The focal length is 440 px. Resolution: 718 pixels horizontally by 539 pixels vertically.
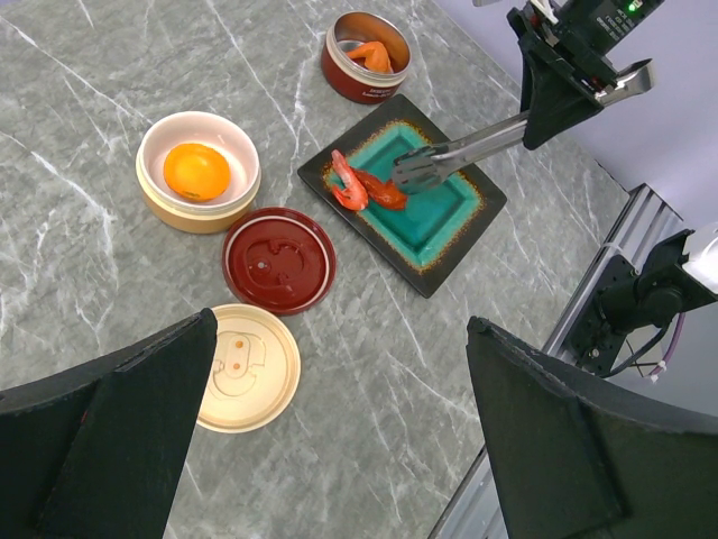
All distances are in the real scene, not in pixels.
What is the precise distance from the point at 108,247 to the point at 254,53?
315mm

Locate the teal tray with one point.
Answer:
(443, 225)

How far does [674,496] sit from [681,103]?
791 mm

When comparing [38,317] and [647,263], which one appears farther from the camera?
[647,263]

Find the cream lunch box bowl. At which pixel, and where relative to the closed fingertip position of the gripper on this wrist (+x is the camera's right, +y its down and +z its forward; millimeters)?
(152, 191), offset (-183, -92, 253)

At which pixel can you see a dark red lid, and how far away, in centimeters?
[278,258], 46.7 centimeters

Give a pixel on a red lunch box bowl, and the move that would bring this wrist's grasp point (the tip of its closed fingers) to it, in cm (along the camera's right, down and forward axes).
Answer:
(337, 73), offset (-2.0, -27.1, 40.9)

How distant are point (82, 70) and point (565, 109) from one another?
502 mm

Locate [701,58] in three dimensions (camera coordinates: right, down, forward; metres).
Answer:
(0.475, -0.294, 0.600)

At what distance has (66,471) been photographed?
7.4 centimetres

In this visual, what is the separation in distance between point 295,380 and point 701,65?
2.263ft

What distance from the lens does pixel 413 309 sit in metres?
0.506

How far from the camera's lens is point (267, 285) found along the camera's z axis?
1.479ft

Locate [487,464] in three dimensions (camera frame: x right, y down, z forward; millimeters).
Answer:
(139, 206, 468)

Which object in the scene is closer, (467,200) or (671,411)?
(671,411)

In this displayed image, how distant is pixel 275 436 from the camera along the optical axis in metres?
0.407

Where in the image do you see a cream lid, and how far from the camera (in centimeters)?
[247, 367], 41.5 centimeters

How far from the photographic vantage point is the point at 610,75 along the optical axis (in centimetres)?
37.4

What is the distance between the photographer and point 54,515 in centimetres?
7.3

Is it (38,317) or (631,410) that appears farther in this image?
(38,317)

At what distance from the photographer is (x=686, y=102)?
0.643m

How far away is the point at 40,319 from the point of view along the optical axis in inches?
14.77
